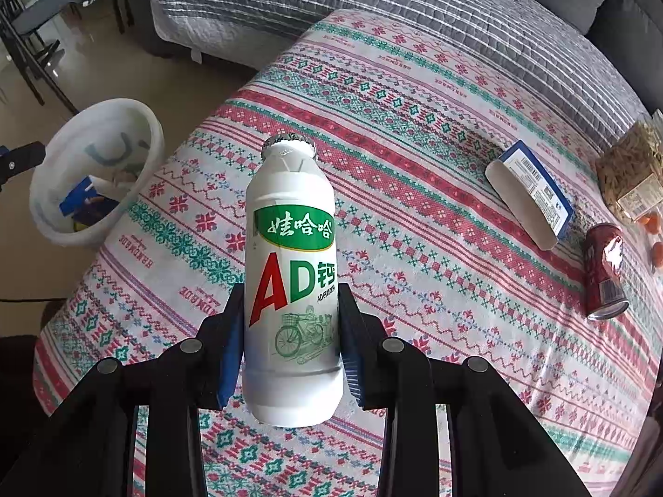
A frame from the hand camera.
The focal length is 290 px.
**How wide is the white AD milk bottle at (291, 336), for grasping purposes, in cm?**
around 3.2 cm

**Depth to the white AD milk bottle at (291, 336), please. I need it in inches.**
around 3.4 in

